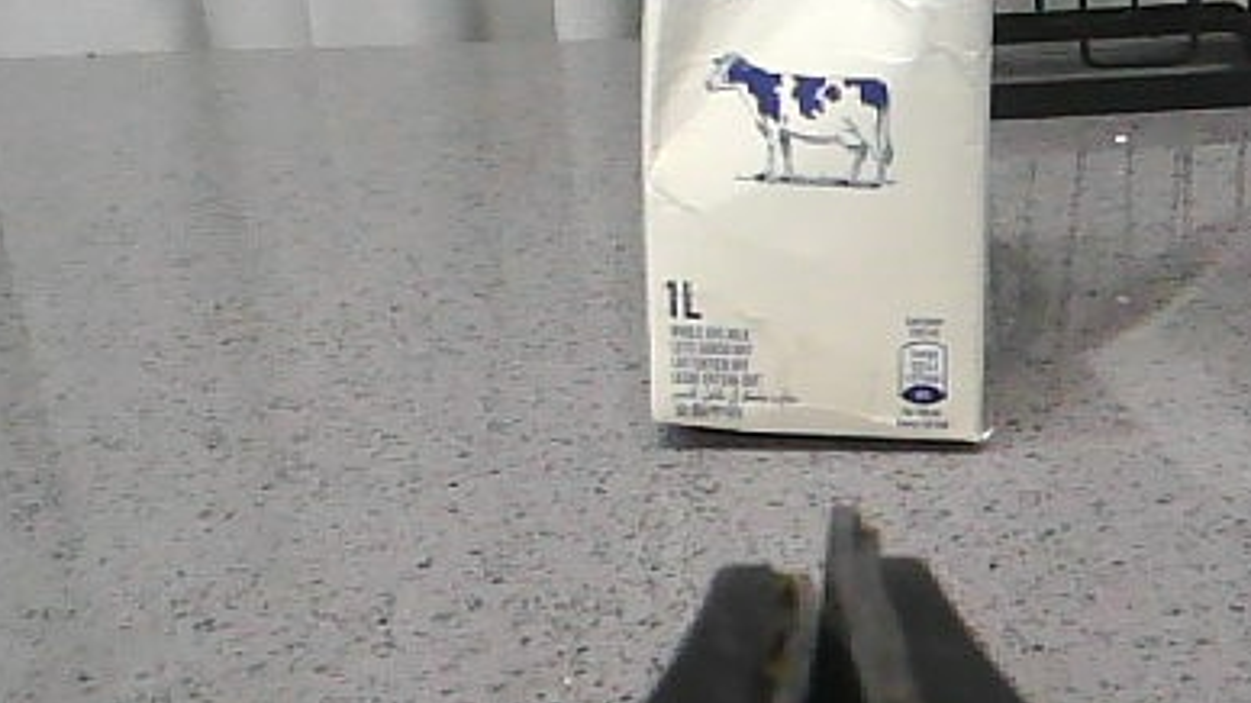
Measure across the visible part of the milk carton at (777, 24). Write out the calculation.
Real size ≈ 7.1 cm
Opposite edges: (640, 24), (991, 24)
Size in pixels = 991 - 640 = 351 px
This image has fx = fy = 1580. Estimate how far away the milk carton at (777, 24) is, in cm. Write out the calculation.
Distance = focal length × real size / size in pixels = 1580 × 7.1 / 351 = 32.0 cm
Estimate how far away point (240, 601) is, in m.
0.305
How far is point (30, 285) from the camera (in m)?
0.479
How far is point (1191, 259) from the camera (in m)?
0.457
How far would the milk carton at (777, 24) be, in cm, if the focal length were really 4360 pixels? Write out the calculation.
Distance = focal length × real size / size in pixels = 4360 × 7.1 / 351 = 88.2 cm
